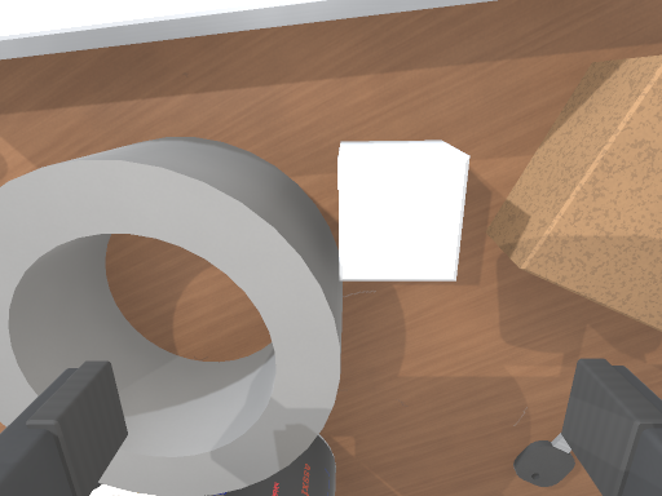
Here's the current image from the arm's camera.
the spot at <450, 88> depth from viewpoint: 5.1 inches
the block at <400, 209> camera distance: 4.2 inches
estimated 3D distance, the block at <400, 209> to the key at <544, 461>: 6.0 inches
depth reading for the key at <544, 461>: 7.2 inches
Distance (the spot at <71, 287>, the spot at <450, 88>): 5.6 inches
Euclidean the spot at <551, 106>–the spot at <383, 464>: 6.6 inches
the spot at <71, 287> camera range: 5.4 inches
Distance (the spot at <488, 120>, the spot at <208, 429>): 5.5 inches
